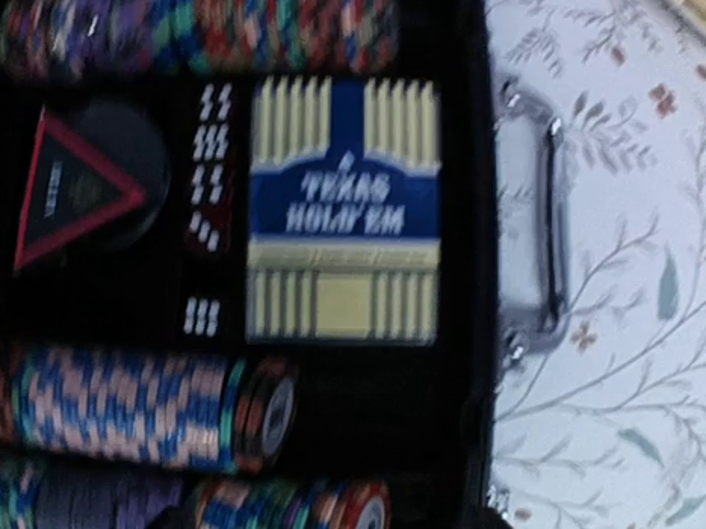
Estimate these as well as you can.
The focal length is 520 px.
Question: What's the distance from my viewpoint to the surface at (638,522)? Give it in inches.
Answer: 7.8 in

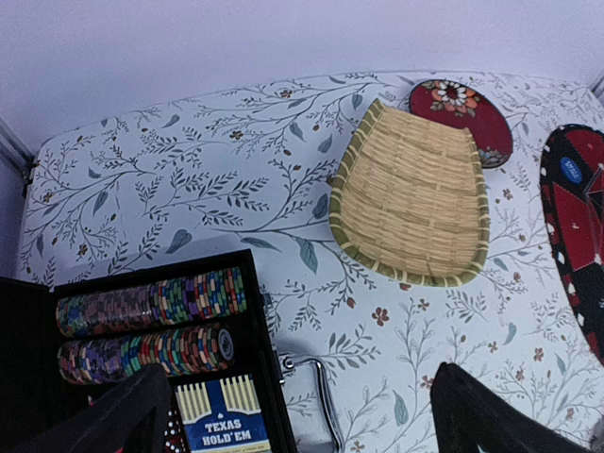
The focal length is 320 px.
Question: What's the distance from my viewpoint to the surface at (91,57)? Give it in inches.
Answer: 11.4 in

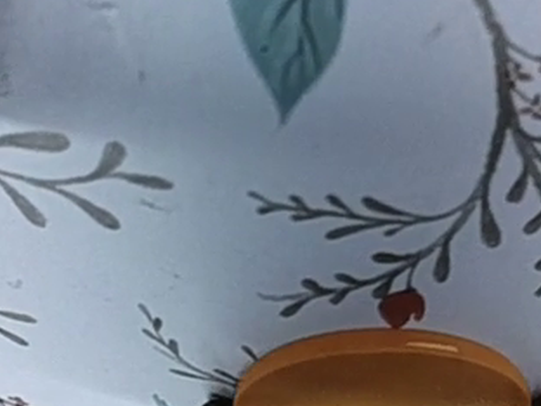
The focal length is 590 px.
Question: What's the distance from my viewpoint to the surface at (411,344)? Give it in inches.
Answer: 3.1 in

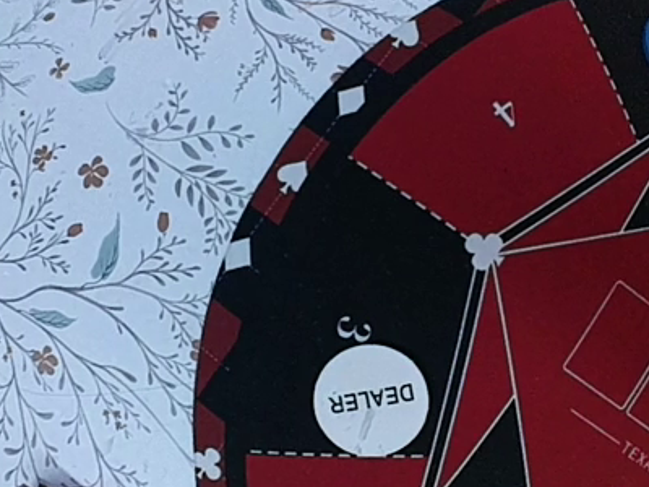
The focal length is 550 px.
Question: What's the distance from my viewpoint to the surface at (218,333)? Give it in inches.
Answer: 9.3 in

